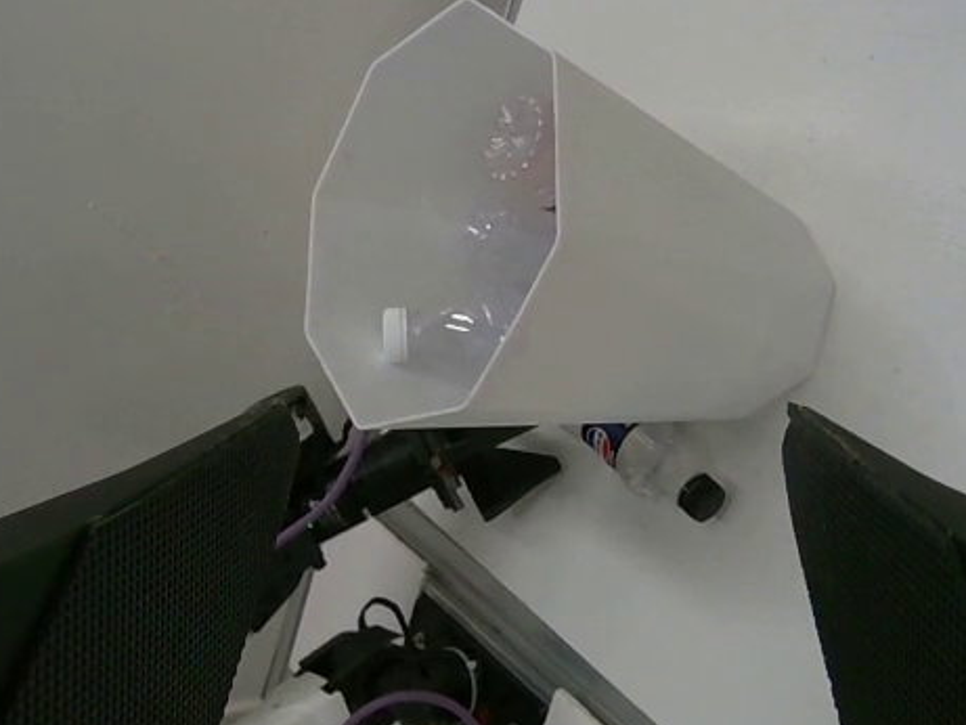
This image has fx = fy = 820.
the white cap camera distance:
47.8 cm.
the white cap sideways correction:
10.0 cm to the left.
